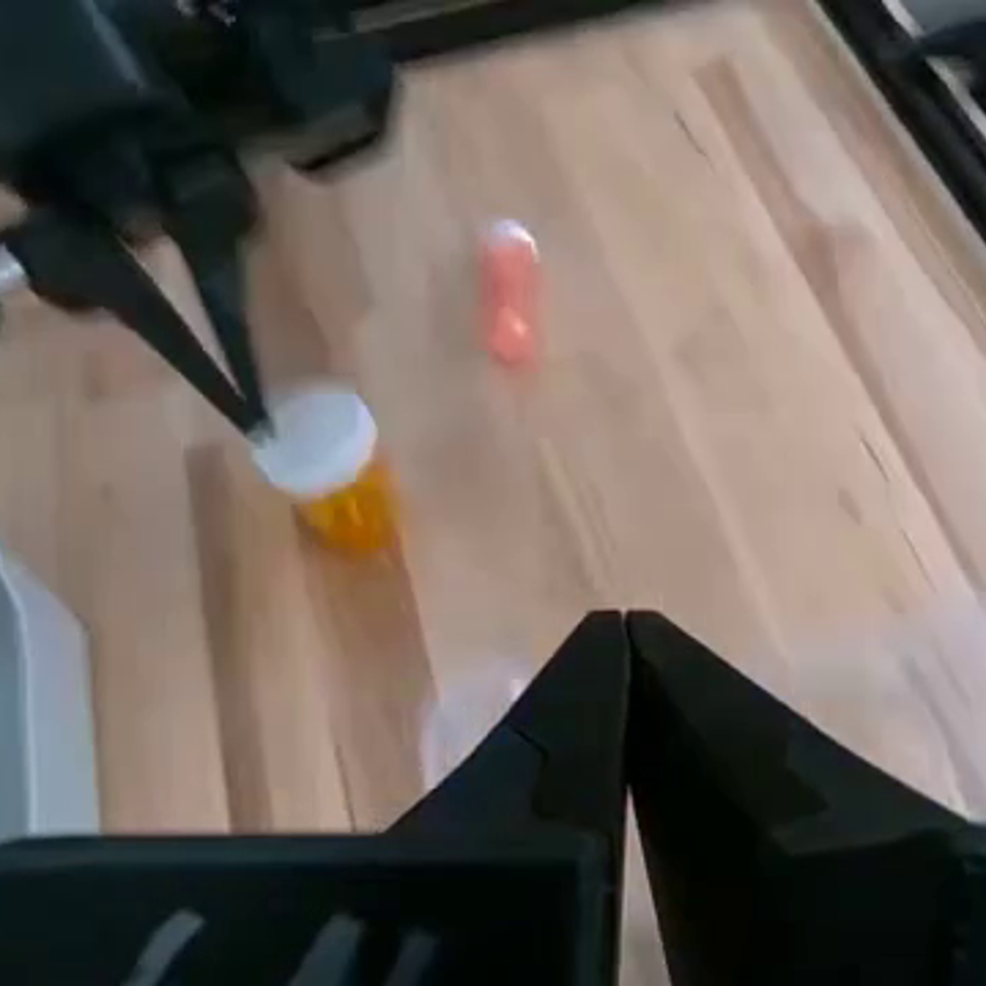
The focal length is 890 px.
**Question:** the white cap at (316,450), width
Reply in plain English.
**Answer:** Probably around 4.3 cm.

